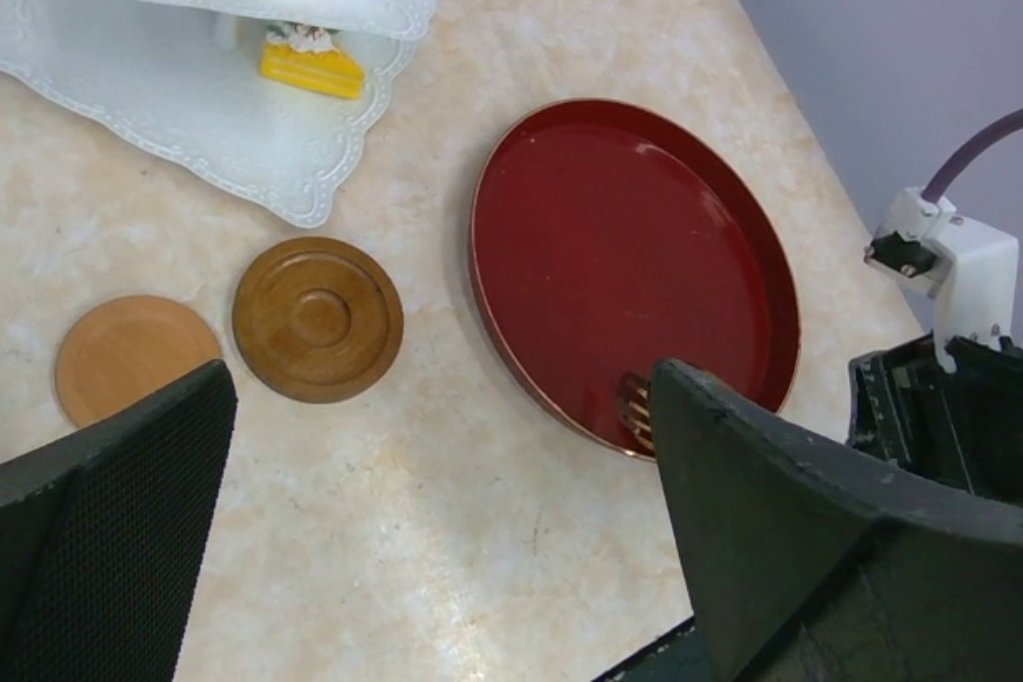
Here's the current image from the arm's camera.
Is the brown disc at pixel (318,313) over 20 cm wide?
No
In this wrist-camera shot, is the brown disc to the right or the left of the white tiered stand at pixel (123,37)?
Right
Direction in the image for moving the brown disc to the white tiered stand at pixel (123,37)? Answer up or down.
Up
